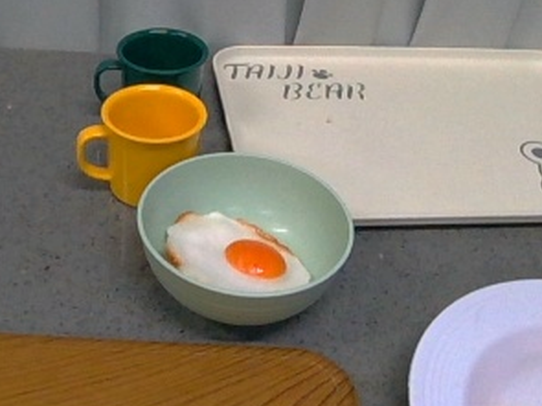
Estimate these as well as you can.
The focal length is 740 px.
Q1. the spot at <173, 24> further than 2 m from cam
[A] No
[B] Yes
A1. [A]

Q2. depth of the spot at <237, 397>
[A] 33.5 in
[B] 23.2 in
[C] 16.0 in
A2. [C]

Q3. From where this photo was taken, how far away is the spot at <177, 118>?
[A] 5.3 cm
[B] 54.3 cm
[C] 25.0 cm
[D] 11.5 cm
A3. [B]

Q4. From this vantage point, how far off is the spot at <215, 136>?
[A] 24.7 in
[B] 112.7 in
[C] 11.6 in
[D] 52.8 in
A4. [A]

